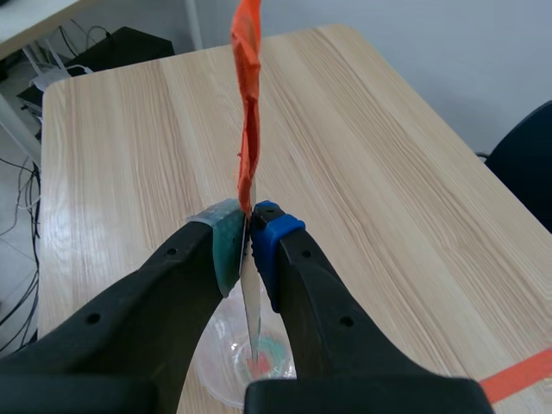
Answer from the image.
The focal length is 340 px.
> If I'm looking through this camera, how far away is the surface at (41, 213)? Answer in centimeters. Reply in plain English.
The estimated depth of the surface at (41, 213) from the camera is 43.9 cm.
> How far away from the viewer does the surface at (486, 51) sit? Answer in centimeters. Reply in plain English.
The depth of the surface at (486, 51) is 80.2 cm.
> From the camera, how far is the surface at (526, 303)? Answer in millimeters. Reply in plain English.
The range from the camera to the surface at (526, 303) is 379 mm.
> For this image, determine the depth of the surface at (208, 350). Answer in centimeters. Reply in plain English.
The camera sees the surface at (208, 350) at a depth of 34.8 cm.
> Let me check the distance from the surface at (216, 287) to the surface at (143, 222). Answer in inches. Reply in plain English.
The Euclidean distance from the surface at (216, 287) to the surface at (143, 222) measures 14.3 in.
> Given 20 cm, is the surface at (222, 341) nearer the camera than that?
no
